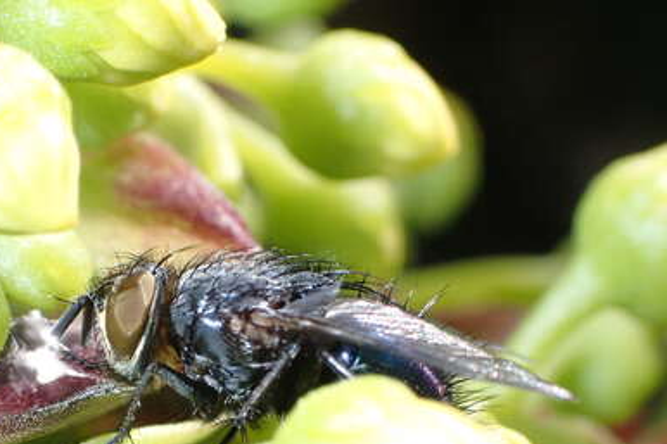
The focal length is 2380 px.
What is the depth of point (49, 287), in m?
0.05
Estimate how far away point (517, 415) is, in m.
0.06
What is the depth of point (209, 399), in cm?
5.5
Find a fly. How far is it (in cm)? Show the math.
Pixel: (266, 339)
Opposite edges: (54, 329), (567, 391)
Apparent span = sqrt((567 - 54)**2 + (391 - 329)**2) = 517 px
Real span ~ 1.2 cm
Depth = focal length * real span / apparent span = 2380 * 1.2 / 517 = 5.5 cm
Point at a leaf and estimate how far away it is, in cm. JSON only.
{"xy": [19, 396], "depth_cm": 5.3}
